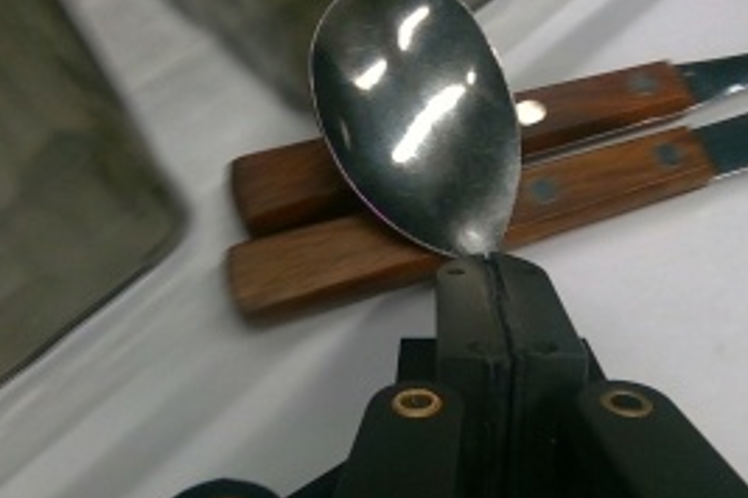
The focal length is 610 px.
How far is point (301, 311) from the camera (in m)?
0.117
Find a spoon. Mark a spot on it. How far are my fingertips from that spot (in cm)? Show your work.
Where the fingertips would meet: pixel (483, 305), depth ≈ 11.4 cm
Spoon: pixel (418, 113), depth ≈ 9.5 cm
Forward = object depth − fingertip depth = 9.5 − 11.4 = -1.9 cm
Right of the fingertips ≈ -1.2 cm
Down from the fingertips ≈ -3.1 cm
Distance = √(forward² + right² + down²) = √((-1.9)² + (-1.2)² + (-3.1)²) = 3.8 cm
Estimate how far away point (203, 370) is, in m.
0.112
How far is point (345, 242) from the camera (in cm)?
11.4
